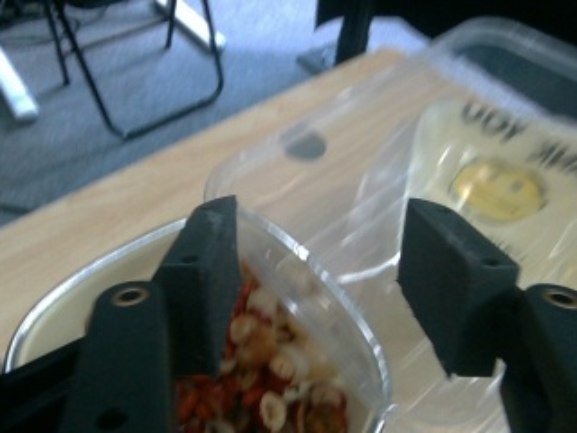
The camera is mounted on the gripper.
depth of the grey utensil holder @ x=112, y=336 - can't see any grey utensil holder
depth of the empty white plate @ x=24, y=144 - empty white plate not visible
